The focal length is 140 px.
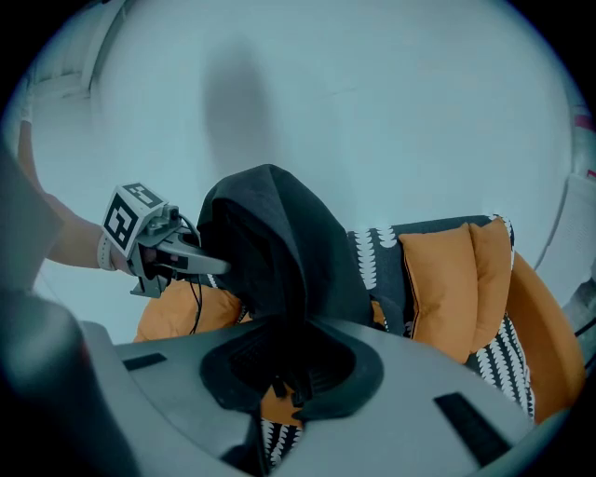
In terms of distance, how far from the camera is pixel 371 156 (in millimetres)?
296

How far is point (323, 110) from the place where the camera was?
0.267m

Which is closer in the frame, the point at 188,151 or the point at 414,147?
the point at 414,147

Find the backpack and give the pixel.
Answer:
[271,243]

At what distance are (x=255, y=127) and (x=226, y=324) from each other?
0.741 meters

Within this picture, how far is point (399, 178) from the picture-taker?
0.982 feet

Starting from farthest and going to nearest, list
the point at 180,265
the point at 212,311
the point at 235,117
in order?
the point at 212,311 → the point at 235,117 → the point at 180,265

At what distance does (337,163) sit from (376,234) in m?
0.221

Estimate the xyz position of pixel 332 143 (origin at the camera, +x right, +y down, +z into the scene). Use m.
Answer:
(0.086, -0.241, 0.305)

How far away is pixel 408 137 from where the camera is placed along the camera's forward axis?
24.1 centimetres

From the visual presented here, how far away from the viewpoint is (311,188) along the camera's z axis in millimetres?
384

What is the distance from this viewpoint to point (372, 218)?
376 millimetres

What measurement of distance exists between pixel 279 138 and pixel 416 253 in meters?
0.452

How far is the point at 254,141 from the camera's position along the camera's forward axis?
348 mm

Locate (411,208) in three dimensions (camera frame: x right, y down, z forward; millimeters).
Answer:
(313, -88, 325)

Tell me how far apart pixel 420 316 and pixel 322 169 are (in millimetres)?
451

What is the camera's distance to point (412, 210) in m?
0.326

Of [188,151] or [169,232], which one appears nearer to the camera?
[169,232]
